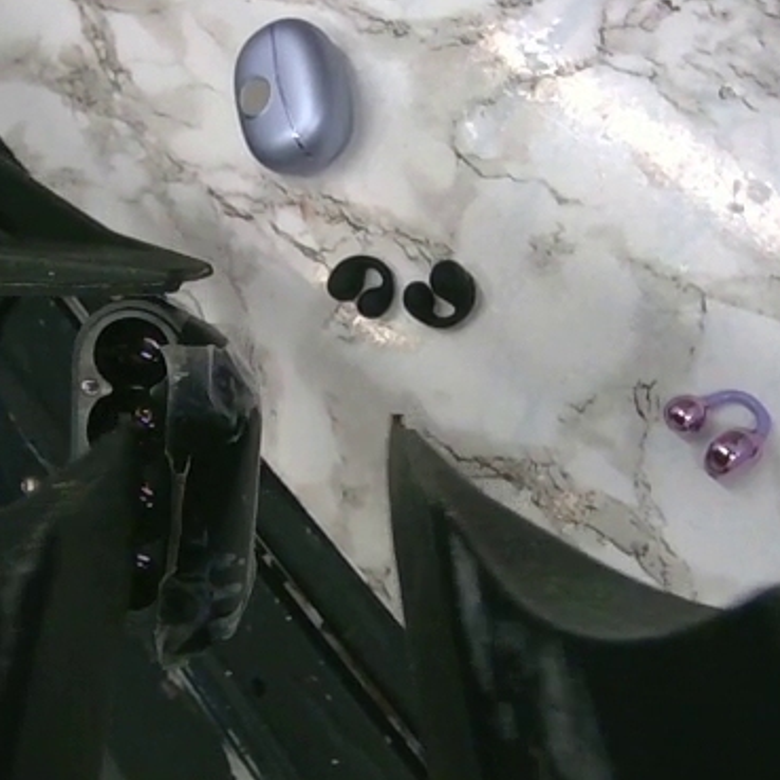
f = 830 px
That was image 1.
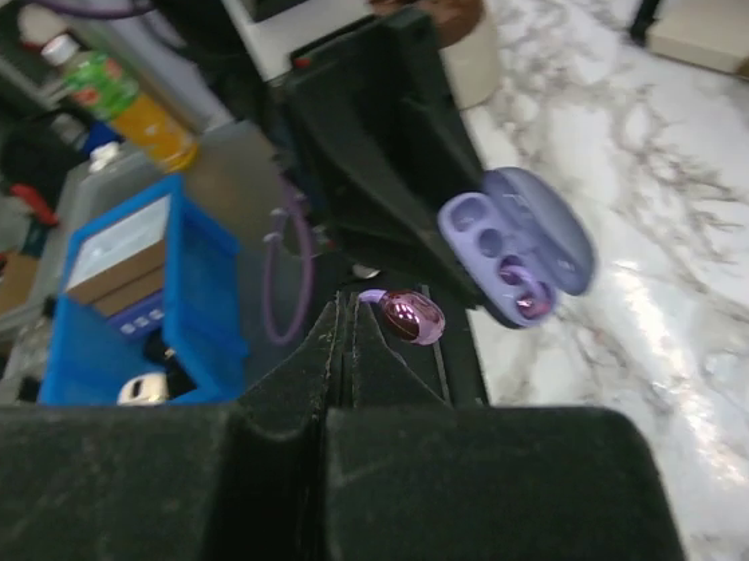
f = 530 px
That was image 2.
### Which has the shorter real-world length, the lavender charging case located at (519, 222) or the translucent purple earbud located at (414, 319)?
translucent purple earbud

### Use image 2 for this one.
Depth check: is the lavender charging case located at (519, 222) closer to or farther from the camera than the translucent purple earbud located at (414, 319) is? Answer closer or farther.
farther

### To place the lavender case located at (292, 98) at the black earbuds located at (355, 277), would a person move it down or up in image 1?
down

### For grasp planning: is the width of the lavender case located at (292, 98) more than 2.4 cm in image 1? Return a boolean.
true

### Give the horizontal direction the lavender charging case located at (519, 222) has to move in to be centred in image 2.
left

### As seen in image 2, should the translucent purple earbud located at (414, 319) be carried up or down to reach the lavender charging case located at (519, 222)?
up

